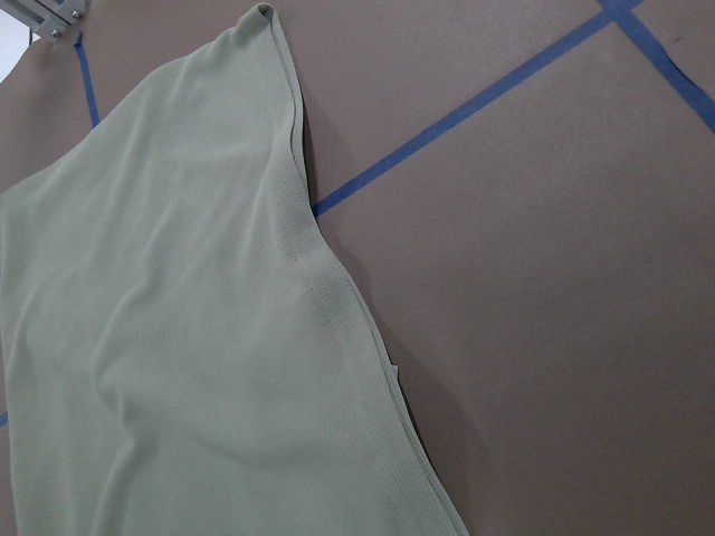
farther from camera: point (670, 267) than point (434, 139)? Write 1 for yes and 0 for no.
0
In this picture, how far from the camera is point (239, 403) (centimeters)?
34
How far is it from point (239, 403) over to point (434, 139) (centimeters)?
21
Need depth of point (655, 47) from the camera. Answer in centimeters.
28
